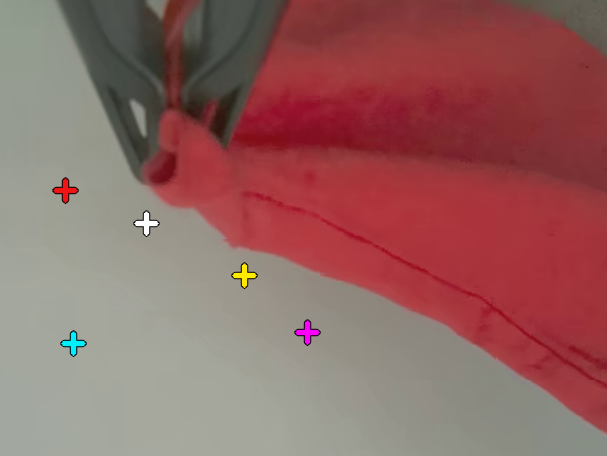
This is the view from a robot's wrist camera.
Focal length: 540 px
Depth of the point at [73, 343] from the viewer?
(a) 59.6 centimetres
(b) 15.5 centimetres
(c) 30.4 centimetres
c
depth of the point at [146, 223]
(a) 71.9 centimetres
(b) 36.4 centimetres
b
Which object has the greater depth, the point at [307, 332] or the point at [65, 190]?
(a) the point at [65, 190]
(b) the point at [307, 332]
b
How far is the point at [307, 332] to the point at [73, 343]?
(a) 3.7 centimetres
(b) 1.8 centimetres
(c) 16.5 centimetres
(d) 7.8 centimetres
c
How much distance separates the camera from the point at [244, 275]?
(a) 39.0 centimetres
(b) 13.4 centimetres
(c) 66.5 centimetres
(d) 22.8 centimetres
a
